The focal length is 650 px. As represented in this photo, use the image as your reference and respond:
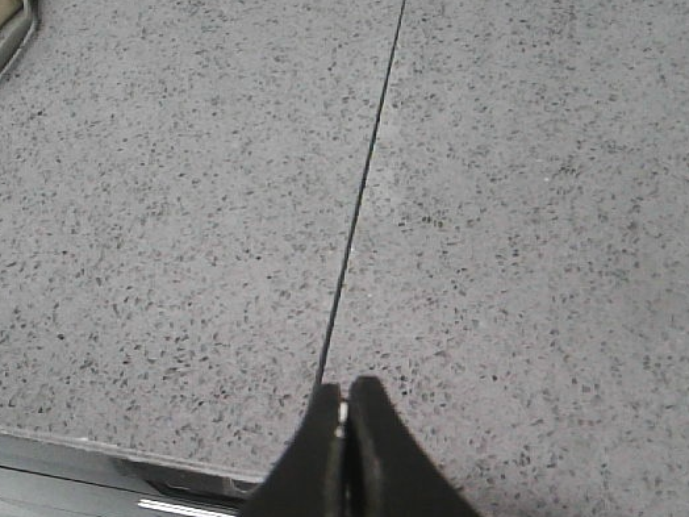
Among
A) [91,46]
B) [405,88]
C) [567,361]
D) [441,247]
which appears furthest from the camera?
[91,46]

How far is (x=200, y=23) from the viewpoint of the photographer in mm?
347

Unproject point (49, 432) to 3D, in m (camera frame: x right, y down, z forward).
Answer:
(-0.105, 0.062, 0.233)

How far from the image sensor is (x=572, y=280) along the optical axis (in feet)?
0.813

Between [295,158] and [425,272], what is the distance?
0.083m

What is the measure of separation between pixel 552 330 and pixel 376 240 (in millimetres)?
77

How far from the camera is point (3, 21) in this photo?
353 mm

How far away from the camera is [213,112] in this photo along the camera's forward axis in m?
0.311

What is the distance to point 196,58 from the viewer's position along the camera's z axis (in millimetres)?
332

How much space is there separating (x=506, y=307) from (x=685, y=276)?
0.068 m

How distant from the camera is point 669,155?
0.275m

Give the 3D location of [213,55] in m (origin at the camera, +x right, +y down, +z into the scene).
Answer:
(-0.067, -0.104, 0.332)

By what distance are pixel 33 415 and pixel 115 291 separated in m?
0.054

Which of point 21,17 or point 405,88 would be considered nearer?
point 405,88

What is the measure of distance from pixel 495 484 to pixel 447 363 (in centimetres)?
4.4

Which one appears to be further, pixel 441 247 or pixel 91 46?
pixel 91 46

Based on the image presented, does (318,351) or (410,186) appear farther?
(410,186)

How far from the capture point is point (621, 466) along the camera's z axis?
211mm

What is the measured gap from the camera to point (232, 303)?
255 mm

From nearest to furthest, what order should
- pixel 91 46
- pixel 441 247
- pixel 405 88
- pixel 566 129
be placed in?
pixel 441 247
pixel 566 129
pixel 405 88
pixel 91 46

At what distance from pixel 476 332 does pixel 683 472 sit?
0.257 feet

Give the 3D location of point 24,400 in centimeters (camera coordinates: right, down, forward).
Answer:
(-11.8, 5.2, 24.1)

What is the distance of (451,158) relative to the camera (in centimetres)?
28.4
